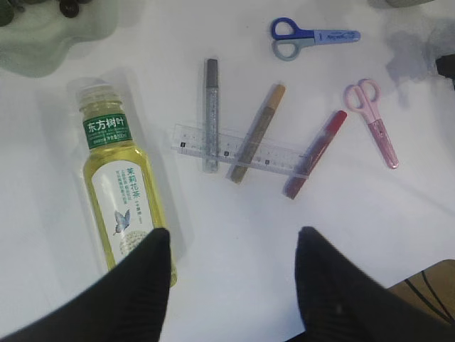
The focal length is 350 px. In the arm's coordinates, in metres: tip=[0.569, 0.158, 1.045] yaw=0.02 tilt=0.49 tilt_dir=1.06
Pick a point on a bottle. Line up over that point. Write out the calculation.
Bottle: at (124, 195)
Where the gripper would land: (166, 198)
Gap right in the picture ~ -0.043 m
Gap up in the picture ~ 0.007 m
Picture right, in the arm's axes = (cos(yaw), sin(yaw)) = (cos(0.02), sin(0.02)) = (1.000, 0.020)
Picture up, in the arm's axes = (-sin(yaw), cos(yaw)) = (-0.020, 1.000)
Move = gap right * picture right + gap up * picture up = -0.043 * (1.000, 0.020) + 0.007 * (-0.020, 1.000) = (-0.043, 0.006) m
New position = tip + move = (0.569, 0.158) + (-0.043, 0.006) = (0.526, 0.164) m
Length of the move = sqrt((-0.043)**2 + 0.006**2) = 0.043 m
Lined up before the move (within 0.02 m)? 0.043 >= 0.02, so no
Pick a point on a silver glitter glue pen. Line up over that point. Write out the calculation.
Silver glitter glue pen: at (210, 164)
Where the gripper would land: (166, 198)
Gap right in the picture ~ 0.050 m
Gap up in the picture ~ 0.039 m
Picture right, in the arm's axes = (cos(yaw), sin(yaw)) = (cos(0.02), sin(0.02)) = (1.000, 0.020)
Picture up, in the arm's axes = (-sin(yaw), cos(yaw)) = (-0.020, 1.000)
Move = gap right * picture right + gap up * picture up = 0.050 * (1.000, 0.020) + 0.039 * (-0.020, 1.000) = (0.049, 0.040) m
New position = tip + move = (0.569, 0.158) + (0.049, 0.040) = (0.618, 0.198) m
Length of the move = sqrt(0.049**2 + 0.040**2) = 0.063 m
Lined up before the move (within 0.02 m)? 0.063 >= 0.02, so no
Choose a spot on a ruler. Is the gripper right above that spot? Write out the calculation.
Ruler: at (275, 159)
Where the gripper would land: (166, 198)
Gap right in the picture ~ 0.127 m
Gap up in the picture ~ 0.045 m
Picture right, in the arm's axes = (cos(yaw), sin(yaw)) = (cos(0.02), sin(0.02)) = (1.000, 0.020)
Picture up, in the arm's axes = (-sin(yaw), cos(yaw)) = (-0.020, 1.000)
Move = gap right * picture right + gap up * picture up = 0.127 * (1.000, 0.020) + 0.045 * (-0.020, 1.000) = (0.126, 0.048) m
New position = tip + move = (0.569, 0.158) + (0.126, 0.048) = (0.695, 0.206) m
Length of the move = sqrt(0.126**2 + 0.048**2) = 0.135 m
Lined up (within 0.02 m)? 0.135 >= 0.02, so no
